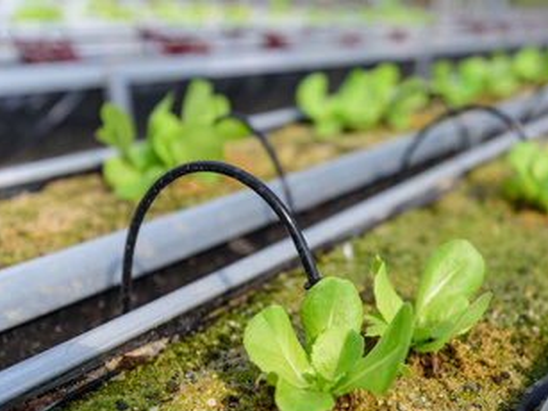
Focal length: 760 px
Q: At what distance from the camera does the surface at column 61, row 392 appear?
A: 20.4 in
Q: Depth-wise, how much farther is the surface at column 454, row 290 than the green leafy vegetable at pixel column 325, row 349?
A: 3.2 in
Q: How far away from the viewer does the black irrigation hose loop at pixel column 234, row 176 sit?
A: 19.6 in
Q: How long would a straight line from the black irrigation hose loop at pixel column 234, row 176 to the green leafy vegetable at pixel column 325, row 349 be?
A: 5.0 in
